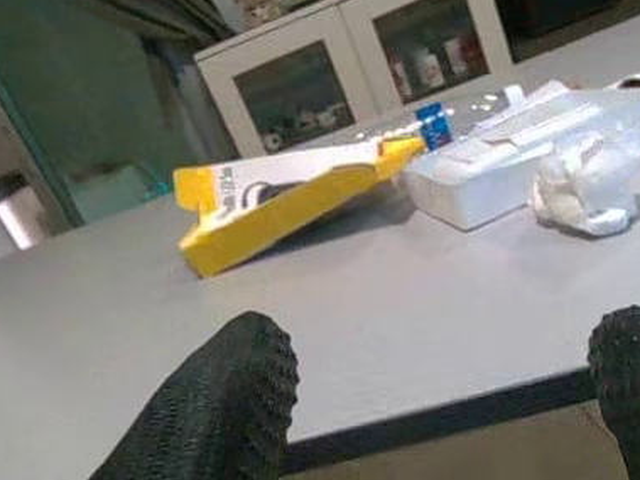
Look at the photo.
The surface at 260,225: less than 22cm from camera?
[1] No [2] Yes
1

Which is nearer to us in this shot, the surface at 446,352 or the surface at 286,232?
[1] the surface at 286,232 [2] the surface at 446,352
2

Work out how far the surface at 446,352 is from the surface at 260,225.
[1] 25cm [2] 14cm
1

Along the viewing direction, how far away is the surface at 596,291?
[1] 121cm [2] 29cm [3] 59cm
2

Determine whether the surface at 377,386 is positioned farther from the camera than the surface at 524,249.
[1] Yes [2] No
2

The surface at 347,367: less than 80cm from camera?
[1] Yes [2] No
1

